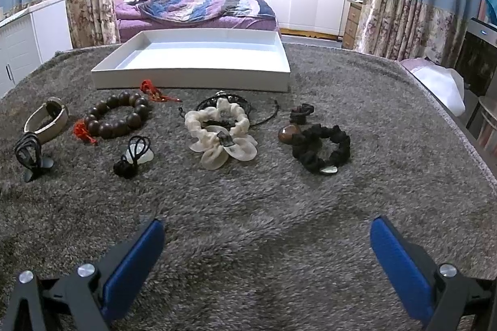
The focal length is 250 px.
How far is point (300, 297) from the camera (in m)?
0.152
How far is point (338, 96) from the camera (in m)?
0.390
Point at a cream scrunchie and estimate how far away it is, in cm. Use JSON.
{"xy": [216, 143], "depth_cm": 25.0}
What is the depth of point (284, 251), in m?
0.182
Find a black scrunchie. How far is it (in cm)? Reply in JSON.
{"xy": [302, 143], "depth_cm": 26.5}
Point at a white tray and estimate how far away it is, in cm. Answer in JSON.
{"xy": [205, 58], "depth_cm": 46.0}
